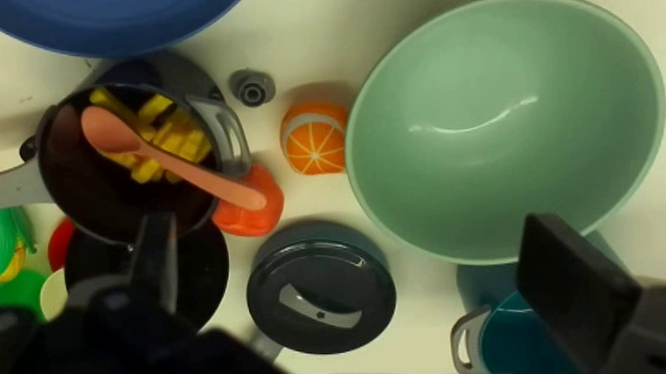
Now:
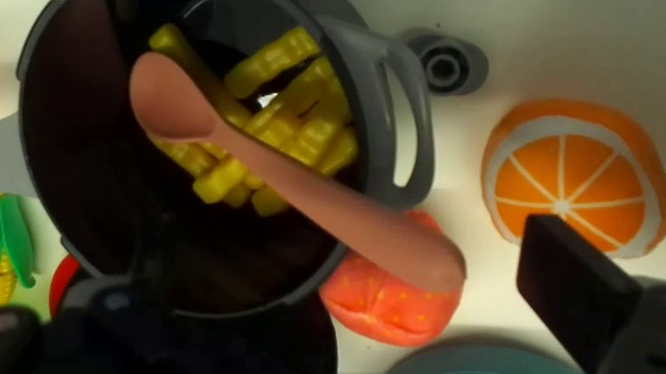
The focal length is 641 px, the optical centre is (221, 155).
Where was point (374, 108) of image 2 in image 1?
[218, 134]
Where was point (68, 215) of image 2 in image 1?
[72, 208]
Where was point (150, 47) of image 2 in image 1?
[91, 102]
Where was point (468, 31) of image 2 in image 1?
[263, 70]
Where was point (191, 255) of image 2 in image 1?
[140, 214]
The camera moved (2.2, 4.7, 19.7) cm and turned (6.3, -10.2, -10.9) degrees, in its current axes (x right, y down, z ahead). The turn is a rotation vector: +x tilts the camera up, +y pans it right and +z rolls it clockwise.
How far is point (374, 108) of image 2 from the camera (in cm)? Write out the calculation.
In image 1: (218, 134)
Lens distortion: small
With the camera's turn undone = (218, 134) rotated by (-6.3, 10.2, 10.9) degrees = (330, 215)
Parallax in y = 215 - 108 = 107 px
Pixels from centre = 215 - 155 = 60 px
Depth = (focal length * move down - pixels from centre * move ahead) / parallax = (641 * 4.7 - 60 * 19.7) / 107 = (3012.7 - 1182) / 107 = 1830.7 / 107 = 17.1 cm
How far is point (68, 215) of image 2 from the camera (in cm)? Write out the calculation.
In image 1: (72, 208)
Lens distortion: small
With the camera's turn undone = (72, 208) rotated by (-6.3, 10.2, 10.9) degrees = (173, 259)
Parallax in x = 173 - 68 = 105 px
Pixels from centre = 173 - 221 = -48 px
Depth = (focal length * move right - pixels from centre * move ahead) / parallax = (641 * 2.2 - (-48) * 19.7) / 105 = (1410.2 - (-945.6)) / 105 = 2355.8 / 105 = 22.4 cm
